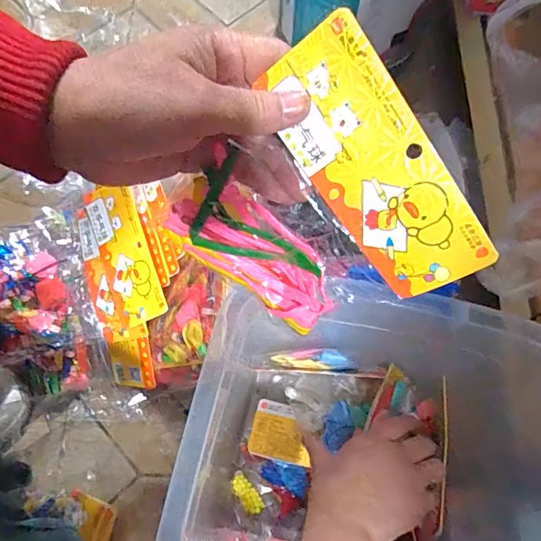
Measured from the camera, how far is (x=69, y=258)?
48.2 centimetres

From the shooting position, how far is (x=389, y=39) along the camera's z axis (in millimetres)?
598

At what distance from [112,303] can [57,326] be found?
0.059 m

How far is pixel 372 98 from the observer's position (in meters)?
0.230

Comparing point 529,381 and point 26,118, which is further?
point 529,381

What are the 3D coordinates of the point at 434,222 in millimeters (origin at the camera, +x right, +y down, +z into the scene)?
(88, -25, 243)

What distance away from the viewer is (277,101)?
231mm

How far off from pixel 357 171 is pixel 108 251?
319mm

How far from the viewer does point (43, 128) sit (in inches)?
8.10

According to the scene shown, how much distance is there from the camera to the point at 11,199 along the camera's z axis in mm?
606

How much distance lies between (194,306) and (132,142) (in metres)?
0.249

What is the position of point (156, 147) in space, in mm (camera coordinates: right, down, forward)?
(-55, -59, 219)

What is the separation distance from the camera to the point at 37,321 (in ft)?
1.444

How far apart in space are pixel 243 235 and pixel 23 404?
0.349 metres

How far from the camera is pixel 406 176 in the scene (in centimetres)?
23.8

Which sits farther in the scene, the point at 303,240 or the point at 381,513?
the point at 381,513

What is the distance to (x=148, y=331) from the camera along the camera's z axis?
0.475m

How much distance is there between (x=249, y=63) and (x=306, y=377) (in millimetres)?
357

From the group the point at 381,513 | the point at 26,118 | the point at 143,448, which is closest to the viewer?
the point at 26,118

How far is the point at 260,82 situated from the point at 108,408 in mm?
409

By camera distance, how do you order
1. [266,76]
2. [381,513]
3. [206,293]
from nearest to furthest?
[266,76] < [381,513] < [206,293]

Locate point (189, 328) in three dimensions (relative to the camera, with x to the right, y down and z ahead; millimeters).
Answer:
(-79, 57, 437)

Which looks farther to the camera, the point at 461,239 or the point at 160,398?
the point at 160,398
